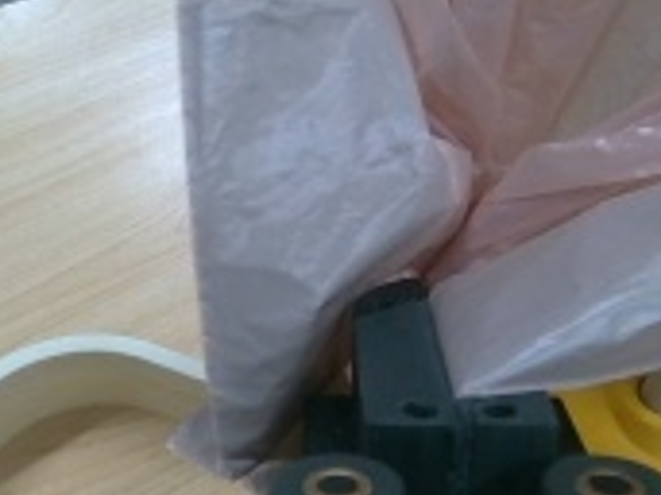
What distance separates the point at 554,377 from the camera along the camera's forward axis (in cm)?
9.2

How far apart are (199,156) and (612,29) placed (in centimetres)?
5.8

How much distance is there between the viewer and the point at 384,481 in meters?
0.072

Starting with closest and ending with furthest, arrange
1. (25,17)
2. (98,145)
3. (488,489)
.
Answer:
(488,489), (98,145), (25,17)

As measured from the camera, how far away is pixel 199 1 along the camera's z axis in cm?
9.9

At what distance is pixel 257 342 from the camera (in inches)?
3.80

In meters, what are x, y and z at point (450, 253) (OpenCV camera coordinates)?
(0.016, 0.001, 0.114)

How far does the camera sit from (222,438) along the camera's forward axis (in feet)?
0.327

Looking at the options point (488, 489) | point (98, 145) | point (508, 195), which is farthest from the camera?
point (98, 145)

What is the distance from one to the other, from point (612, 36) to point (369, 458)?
69mm

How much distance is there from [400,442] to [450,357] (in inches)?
0.68

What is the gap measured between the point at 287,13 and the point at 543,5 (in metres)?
0.037

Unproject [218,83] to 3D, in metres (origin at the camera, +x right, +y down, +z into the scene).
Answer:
(-0.013, -0.019, 0.098)

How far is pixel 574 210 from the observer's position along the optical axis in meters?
0.105

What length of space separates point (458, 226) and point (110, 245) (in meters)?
0.216

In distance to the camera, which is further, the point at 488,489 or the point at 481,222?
the point at 481,222

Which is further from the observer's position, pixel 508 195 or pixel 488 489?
pixel 508 195

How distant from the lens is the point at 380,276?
0.107 meters

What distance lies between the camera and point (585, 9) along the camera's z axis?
0.113 metres

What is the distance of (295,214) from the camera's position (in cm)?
9.8

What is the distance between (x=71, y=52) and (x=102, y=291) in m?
0.158

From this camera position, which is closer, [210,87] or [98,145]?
[210,87]

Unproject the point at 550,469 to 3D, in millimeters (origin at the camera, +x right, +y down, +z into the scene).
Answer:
(20, 20, 74)
